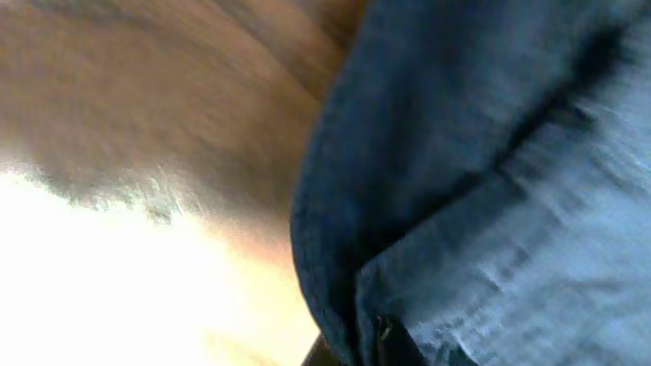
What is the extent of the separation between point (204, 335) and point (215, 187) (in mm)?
39

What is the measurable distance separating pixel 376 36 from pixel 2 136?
5.6cm

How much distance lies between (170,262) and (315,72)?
1.73 inches

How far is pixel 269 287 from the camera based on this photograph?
99mm

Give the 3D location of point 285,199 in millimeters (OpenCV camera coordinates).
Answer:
(-7, 3, 87)

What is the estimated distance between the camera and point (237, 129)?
0.08m

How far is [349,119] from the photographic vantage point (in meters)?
0.08

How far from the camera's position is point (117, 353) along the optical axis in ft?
0.32

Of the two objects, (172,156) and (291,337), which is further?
(291,337)

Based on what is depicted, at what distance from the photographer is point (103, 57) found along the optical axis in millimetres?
63

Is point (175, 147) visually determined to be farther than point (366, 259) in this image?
No

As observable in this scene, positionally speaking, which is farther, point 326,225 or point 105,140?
point 326,225

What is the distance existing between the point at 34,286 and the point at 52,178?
0.02 m

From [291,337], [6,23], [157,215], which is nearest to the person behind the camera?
[6,23]

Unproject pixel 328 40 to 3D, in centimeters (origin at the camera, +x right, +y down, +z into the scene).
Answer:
(0.1, -2.2, 7.2)

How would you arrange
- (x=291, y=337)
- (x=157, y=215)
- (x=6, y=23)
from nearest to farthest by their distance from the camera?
(x=6, y=23) → (x=157, y=215) → (x=291, y=337)

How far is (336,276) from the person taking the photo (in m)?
0.10

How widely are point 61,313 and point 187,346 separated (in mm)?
26

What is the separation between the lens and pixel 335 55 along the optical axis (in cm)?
7.4

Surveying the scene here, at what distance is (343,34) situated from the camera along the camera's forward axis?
7.2 centimetres

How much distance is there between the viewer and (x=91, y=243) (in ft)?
0.26

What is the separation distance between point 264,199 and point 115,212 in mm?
25

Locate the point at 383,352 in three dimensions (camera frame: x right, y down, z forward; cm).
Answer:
(1.0, 2.8, 7.6)
